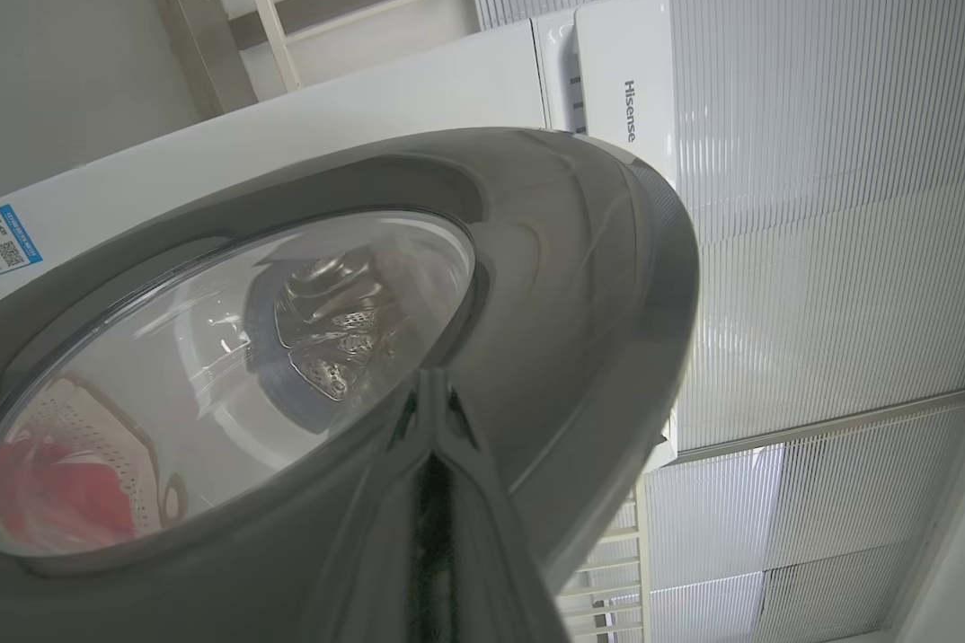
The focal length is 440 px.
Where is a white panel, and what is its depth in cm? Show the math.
Location: (640, 51)
Edges: (583, 96), (674, 90)
Size in the image = sqrt((674 - 583)^2 + (96 - 90)^2) = 91 px
Real size: about 8.3 cm
Distance = focal length * real size / size in the image = 440 * 8.3 / 91 = 40.1 cm
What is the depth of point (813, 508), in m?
1.79
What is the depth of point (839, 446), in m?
1.65
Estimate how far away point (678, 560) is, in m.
1.96
